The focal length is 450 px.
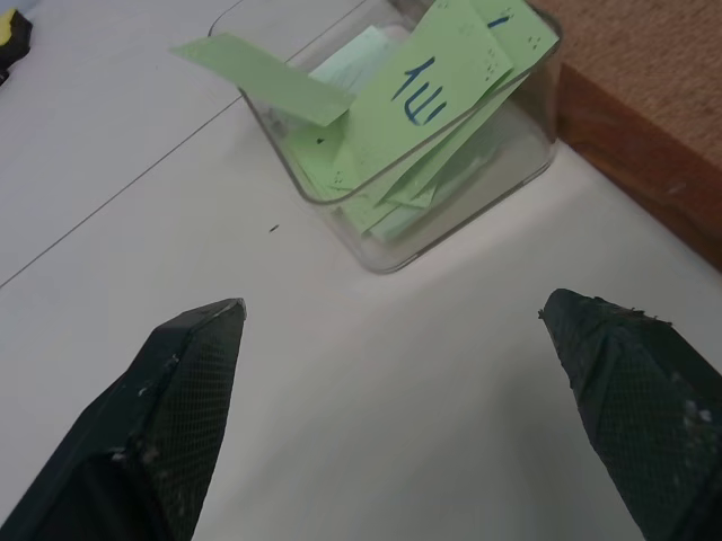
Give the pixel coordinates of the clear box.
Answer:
[452, 214]

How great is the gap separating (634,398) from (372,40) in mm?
236

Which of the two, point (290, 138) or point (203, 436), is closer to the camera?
point (203, 436)

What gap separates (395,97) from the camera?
0.620 feet

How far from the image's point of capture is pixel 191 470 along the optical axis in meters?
0.071

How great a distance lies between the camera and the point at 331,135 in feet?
0.703

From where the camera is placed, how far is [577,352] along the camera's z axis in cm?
8.7

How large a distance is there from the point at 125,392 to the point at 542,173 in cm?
17.5

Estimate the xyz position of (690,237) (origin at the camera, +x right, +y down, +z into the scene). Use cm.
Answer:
(11.3, -1.3, 14.8)

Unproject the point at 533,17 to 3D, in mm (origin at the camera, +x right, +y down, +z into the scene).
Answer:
(55, -83, 139)

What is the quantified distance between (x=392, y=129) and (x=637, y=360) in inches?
5.64

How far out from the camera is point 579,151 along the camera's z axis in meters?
0.182

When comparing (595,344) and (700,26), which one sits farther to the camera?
(700,26)

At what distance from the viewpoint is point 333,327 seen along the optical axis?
0.612 feet

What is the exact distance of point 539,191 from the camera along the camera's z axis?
18.1 cm

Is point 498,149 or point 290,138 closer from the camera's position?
point 498,149

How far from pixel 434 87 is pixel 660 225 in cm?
10.0

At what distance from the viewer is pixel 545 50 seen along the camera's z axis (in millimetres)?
136
